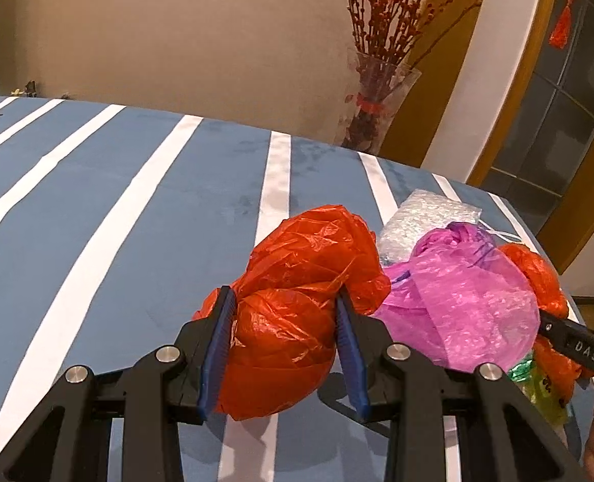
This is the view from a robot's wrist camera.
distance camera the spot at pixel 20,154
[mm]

258

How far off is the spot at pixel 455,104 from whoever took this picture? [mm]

781

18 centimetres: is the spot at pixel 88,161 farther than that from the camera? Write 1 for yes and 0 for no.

1

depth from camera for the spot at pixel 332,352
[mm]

113

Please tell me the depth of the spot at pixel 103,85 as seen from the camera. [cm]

73.3

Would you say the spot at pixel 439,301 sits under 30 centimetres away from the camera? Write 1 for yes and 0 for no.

1

